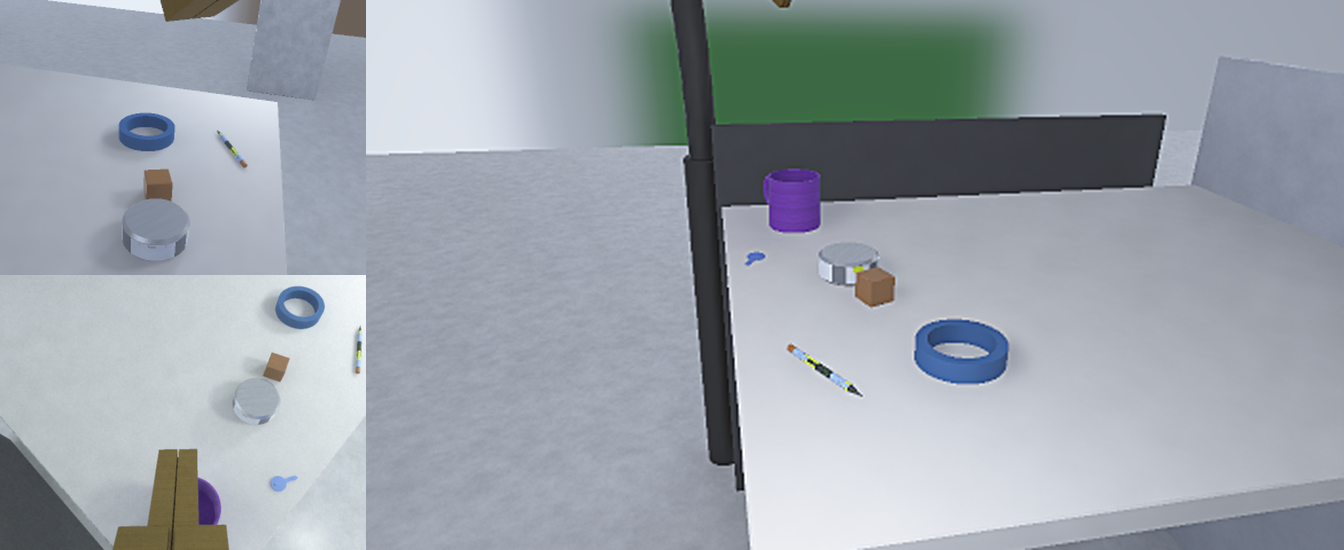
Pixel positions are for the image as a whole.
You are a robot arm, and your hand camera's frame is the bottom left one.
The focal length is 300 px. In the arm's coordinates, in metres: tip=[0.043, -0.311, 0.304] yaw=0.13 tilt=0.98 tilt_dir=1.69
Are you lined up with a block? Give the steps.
Block: pixel (276, 366)
Where the gripper would land if it went straight down: (188, 518)
Error right in the image ≈ 0.169 m
Error up in the image ≈ 0.268 m
Image right, in the arm's axes = (cos(yaw), sin(yaw)) = (cos(0.13), sin(0.13)) = (0.992, 0.130)
Image up, in the arm's axes = (-sin(yaw), cos(yaw)) = (-0.130, 0.992)
Move = error right · image right + error up · image up = 0.169 · (0.992, 0.130) + 0.268 · (-0.130, 0.992) = (0.133, 0.288) m
New position = tip + move = (0.043, -0.311) + (0.133, 0.288) = (0.176, -0.023) m
Distance to move = √(0.133² + 0.288²) = 0.317 m
Lined up (within 0.02 m)? 0.317 ≥ 0.02, so no
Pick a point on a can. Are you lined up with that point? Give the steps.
Can: pixel (256, 401)
Where the gripper would land if it went straight down: (188, 518)
Error right in the image ≈ 0.125 m
Error up in the image ≈ 0.197 m
Image right, in the arm's axes = (cos(yaw), sin(yaw)) = (cos(0.13), sin(0.13)) = (0.992, 0.130)
Image up, in the arm's axes = (-sin(yaw), cos(yaw)) = (-0.130, 0.992)
Move = error right · image right + error up · image up = 0.125 · (0.992, 0.130) + 0.197 · (-0.130, 0.992) = (0.098, 0.212) m
New position = tip + move = (0.043, -0.311) + (0.098, 0.212) = (0.141, -0.099) m
Distance to move = √(0.098² + 0.212²) = 0.234 m
Lined up (within 0.02 m)? 0.234 ≥ 0.02, so no
